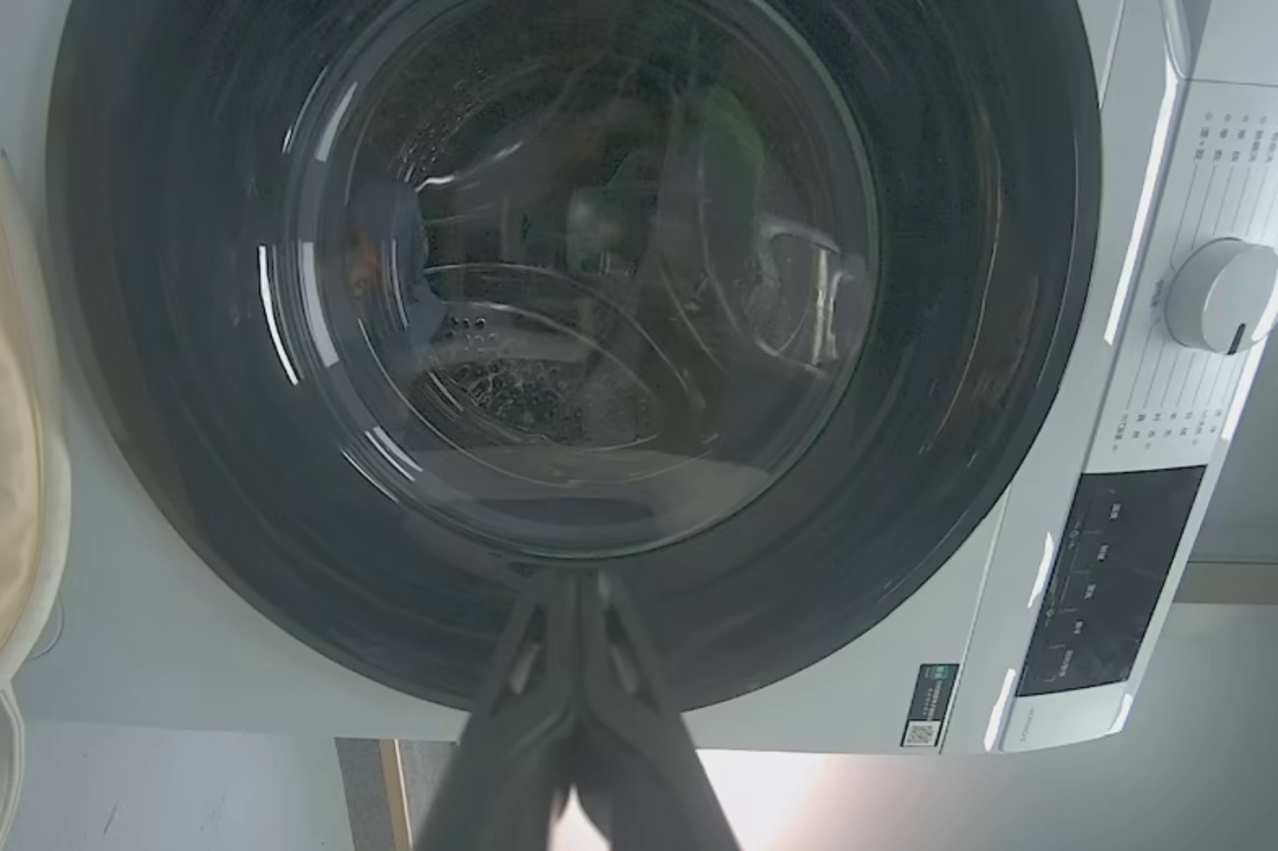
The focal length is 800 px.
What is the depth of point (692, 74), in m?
0.397
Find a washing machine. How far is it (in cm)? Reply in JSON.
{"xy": [702, 261], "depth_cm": 43.4}
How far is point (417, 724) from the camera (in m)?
0.555
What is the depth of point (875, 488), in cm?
43.2
